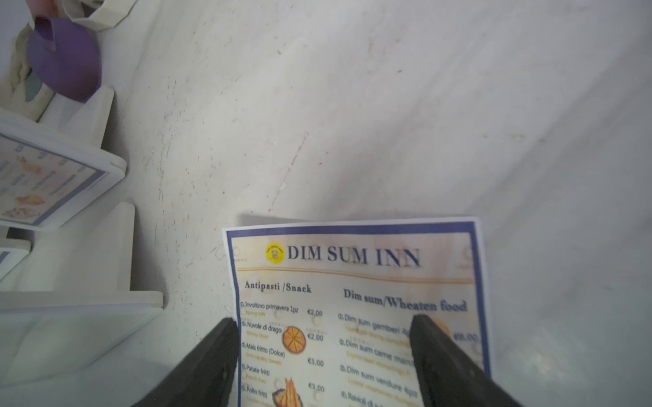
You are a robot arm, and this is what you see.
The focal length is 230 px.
Q: Give me the depth of the spot at pixel (152,119). Tell me briefly.
A: Around 0.213 m.
Q: Please identify which of the spot at pixel (255,170) and the spot at pixel (353,60) is nearest the camera. Tell me briefly.
A: the spot at pixel (353,60)
Q: Which of these is closer to the viewer: the spot at pixel (403,206) or the spot at pixel (98,57)? Tell me briefly.
A: The spot at pixel (403,206) is in front.
Q: How far into the scene is the spot at pixel (544,26), counting from the camera? Tell me briefly.
A: It's 0.099 m away.
Q: What's the range from the camera to the spot at pixel (344,286)? Tell me briefly.
A: 0.127 m from the camera.
